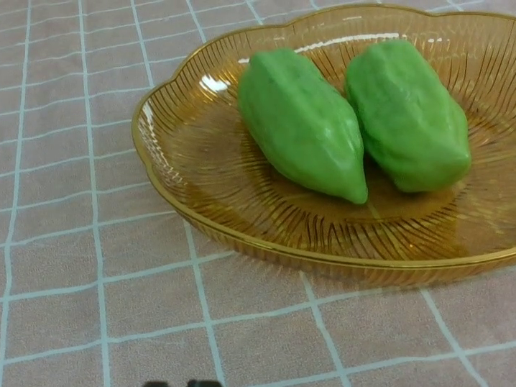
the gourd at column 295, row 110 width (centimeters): 4.5
